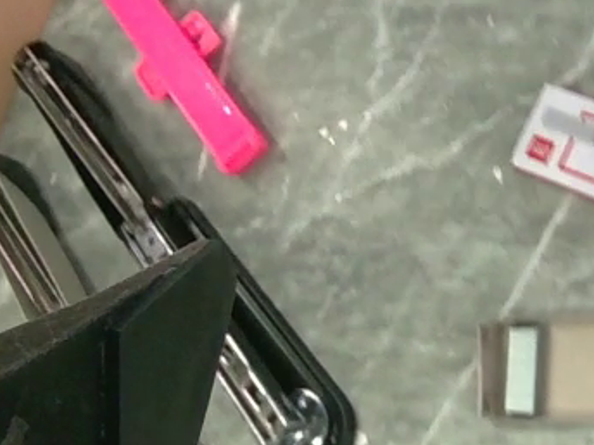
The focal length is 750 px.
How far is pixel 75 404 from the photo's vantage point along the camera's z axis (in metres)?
0.099

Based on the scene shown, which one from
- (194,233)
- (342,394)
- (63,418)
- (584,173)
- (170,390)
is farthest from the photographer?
(194,233)

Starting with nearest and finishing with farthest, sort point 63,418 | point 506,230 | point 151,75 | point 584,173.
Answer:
point 63,418 < point 584,173 < point 506,230 < point 151,75

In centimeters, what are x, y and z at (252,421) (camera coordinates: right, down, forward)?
(-1.6, 8.3, 33.2)

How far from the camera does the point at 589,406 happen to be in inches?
11.19

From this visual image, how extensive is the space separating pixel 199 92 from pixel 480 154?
0.152 meters

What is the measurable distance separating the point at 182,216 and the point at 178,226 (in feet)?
0.036

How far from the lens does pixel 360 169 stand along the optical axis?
0.360m

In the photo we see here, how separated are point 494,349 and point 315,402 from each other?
0.272 feet

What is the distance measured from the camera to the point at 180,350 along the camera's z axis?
13.2 cm

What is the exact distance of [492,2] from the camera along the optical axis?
340 mm

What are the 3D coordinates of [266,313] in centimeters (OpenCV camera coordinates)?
(-1.2, 4.1, 36.2)

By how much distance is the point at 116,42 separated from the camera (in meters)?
0.459

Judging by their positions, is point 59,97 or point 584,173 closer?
point 584,173

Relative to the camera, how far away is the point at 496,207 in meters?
0.321

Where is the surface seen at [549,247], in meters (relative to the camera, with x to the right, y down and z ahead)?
(0.107, 0.011, 0.305)

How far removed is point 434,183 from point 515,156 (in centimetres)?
4.3

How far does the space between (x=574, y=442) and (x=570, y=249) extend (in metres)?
0.077

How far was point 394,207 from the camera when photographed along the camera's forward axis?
347 millimetres

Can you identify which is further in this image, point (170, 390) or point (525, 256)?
point (525, 256)

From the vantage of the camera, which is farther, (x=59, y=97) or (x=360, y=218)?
(x=59, y=97)

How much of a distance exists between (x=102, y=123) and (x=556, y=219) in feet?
0.808

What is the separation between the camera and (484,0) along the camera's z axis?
342 mm
